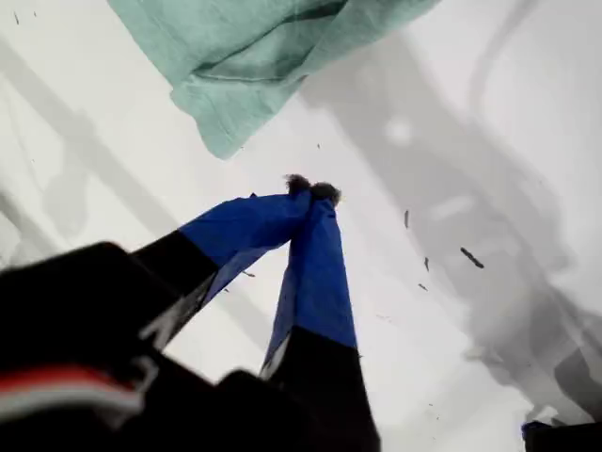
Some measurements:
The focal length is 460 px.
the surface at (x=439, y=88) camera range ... 22 cm
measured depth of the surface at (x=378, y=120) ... 23 cm
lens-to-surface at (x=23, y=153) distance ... 37 cm
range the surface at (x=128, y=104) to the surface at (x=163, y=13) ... 7 cm
